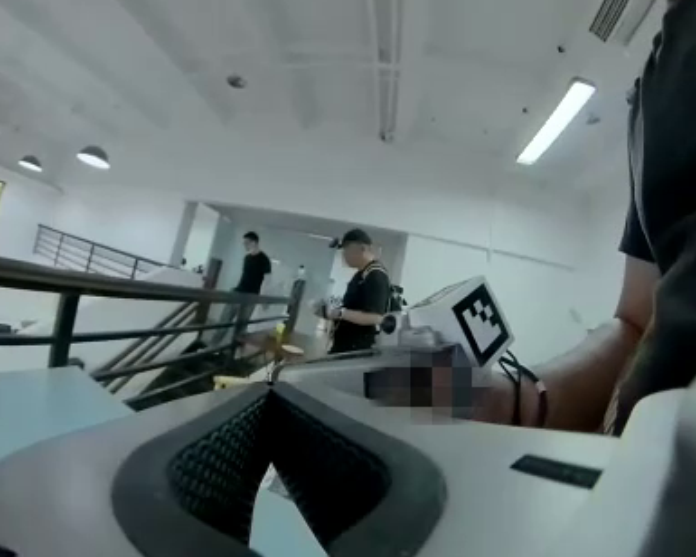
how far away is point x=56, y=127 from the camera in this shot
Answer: 315.0 cm
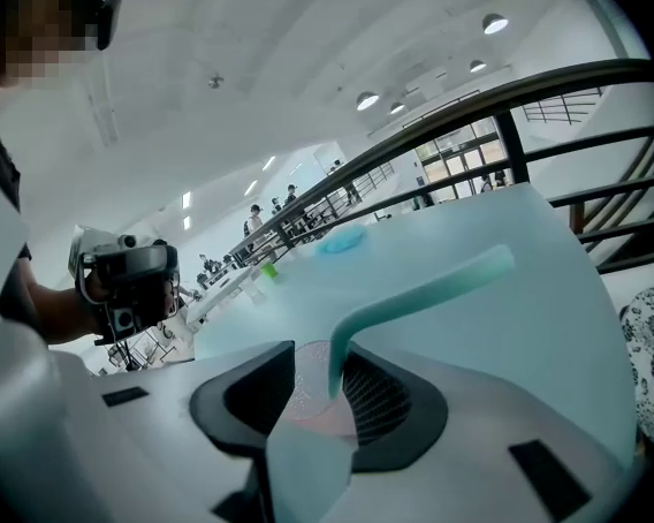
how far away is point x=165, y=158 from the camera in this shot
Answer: 188.1 cm
